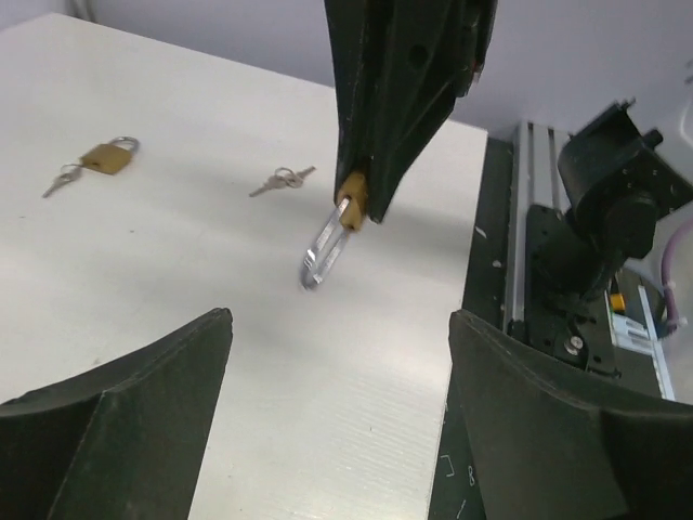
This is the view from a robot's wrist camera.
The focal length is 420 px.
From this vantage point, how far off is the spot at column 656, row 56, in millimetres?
The depth is 522 millimetres.
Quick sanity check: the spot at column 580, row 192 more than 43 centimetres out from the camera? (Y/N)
N
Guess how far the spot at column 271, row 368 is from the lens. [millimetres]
Around 298 millimetres.
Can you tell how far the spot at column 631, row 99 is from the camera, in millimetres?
About 561 millimetres.
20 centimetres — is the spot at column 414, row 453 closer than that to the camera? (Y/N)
N
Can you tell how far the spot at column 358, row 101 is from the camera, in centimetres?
The camera is 18.1 centimetres from the spot at column 358, row 101.
